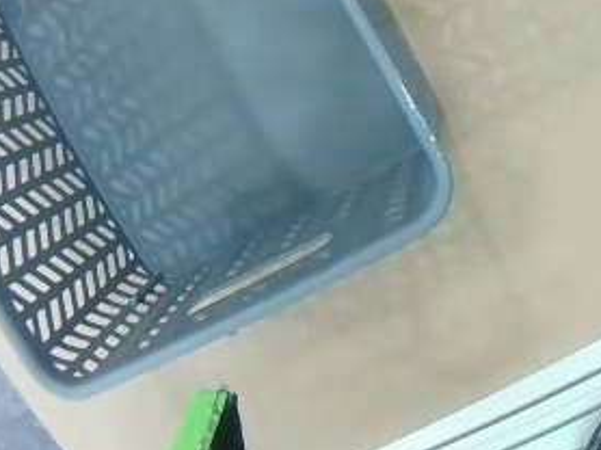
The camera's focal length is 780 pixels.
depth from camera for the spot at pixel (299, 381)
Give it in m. The camera is 0.472 m from the spot at pixel (299, 381).
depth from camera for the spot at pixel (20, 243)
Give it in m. The camera is 0.386 m from the spot at pixel (20, 243).
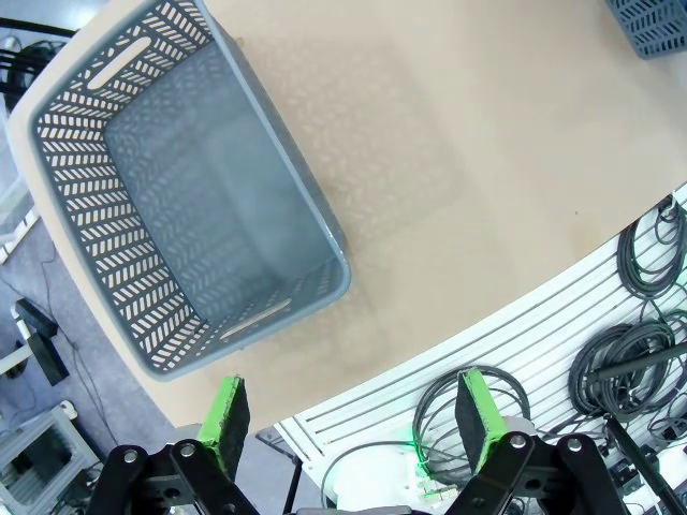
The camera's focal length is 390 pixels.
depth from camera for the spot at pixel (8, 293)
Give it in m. The camera is 1.493 m from the spot at pixel (8, 293).
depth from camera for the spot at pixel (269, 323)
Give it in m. The camera is 0.312 m from the spot at pixel (269, 323).
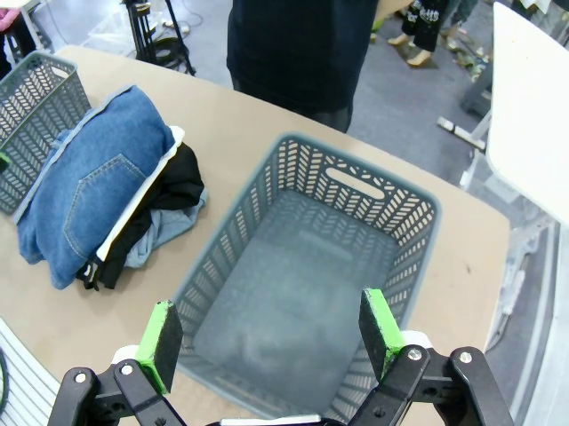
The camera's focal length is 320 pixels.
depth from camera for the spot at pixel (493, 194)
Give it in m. The camera is 1.558 m from the spot at pixel (493, 194).
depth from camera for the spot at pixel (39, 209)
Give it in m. The camera is 0.339 m from the spot at pixel (39, 209).
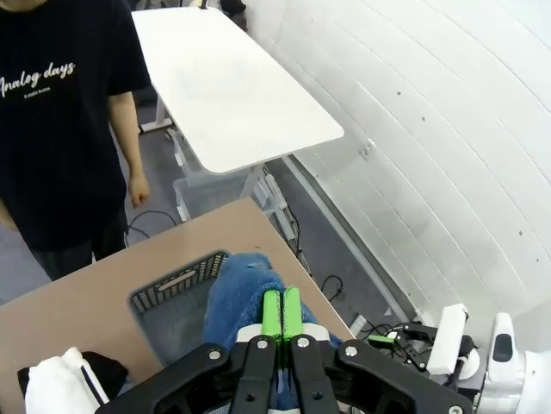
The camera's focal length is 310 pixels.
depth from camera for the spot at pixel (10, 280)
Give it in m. The camera is 1.199 m from the spot at pixel (10, 280).
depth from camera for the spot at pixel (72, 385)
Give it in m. The camera is 0.391 m from the spot at pixel (72, 385).
